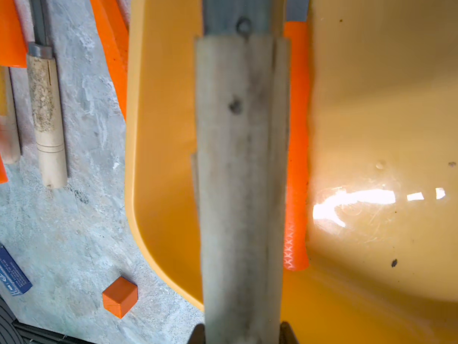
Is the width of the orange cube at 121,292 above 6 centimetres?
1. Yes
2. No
2. No
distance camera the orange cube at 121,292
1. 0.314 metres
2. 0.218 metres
1. 0.314 metres
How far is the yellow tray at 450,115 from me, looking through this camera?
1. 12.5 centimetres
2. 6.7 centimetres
1. 12.5 centimetres
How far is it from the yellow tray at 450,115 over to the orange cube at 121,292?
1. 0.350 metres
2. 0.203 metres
1. 0.350 metres
